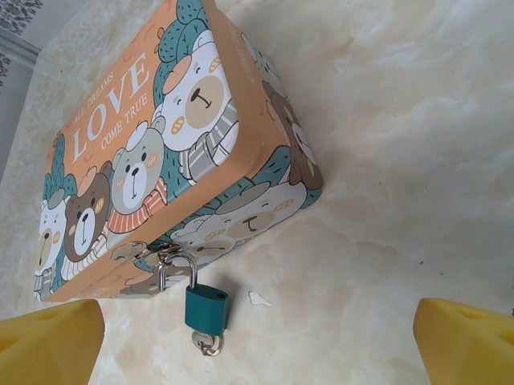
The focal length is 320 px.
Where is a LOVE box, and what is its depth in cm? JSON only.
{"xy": [145, 144], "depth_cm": 15.1}
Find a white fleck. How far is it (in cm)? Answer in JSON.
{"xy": [259, 299], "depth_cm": 17.6}
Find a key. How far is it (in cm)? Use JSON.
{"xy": [207, 344], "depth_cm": 18.9}
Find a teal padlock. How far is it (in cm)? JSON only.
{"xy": [206, 308], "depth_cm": 17.3}
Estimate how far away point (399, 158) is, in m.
0.15
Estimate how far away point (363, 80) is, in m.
0.17
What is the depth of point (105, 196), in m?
0.16
